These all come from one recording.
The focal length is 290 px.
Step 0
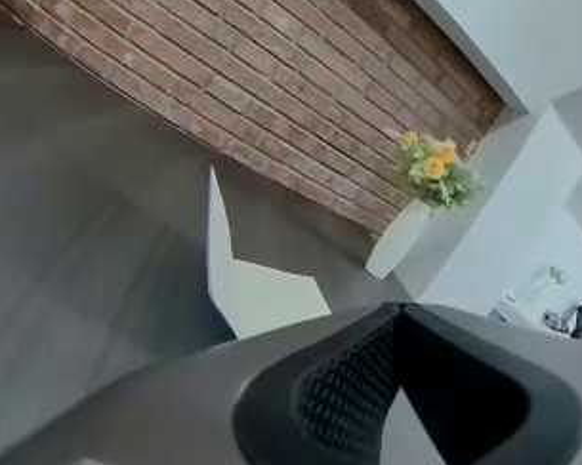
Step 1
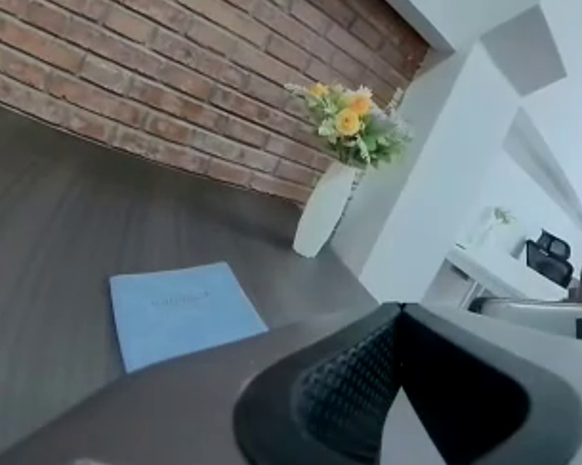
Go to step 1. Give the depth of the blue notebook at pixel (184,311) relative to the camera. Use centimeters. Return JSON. {"estimate_cm": 36.7}
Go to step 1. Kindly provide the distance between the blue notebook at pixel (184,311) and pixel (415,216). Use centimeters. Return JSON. {"estimate_cm": 73.4}
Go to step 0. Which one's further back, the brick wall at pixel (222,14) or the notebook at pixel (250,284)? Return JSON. {"estimate": "brick wall"}
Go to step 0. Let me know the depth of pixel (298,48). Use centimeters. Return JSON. {"estimate_cm": 67.2}
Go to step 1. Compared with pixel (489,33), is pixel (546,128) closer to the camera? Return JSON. {"estimate": false}
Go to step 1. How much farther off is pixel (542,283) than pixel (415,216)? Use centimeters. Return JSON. {"estimate_cm": 32.2}
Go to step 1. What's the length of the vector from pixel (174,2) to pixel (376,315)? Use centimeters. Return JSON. {"estimate_cm": 74.1}
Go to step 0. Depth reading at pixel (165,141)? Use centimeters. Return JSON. {"estimate_cm": 64.4}
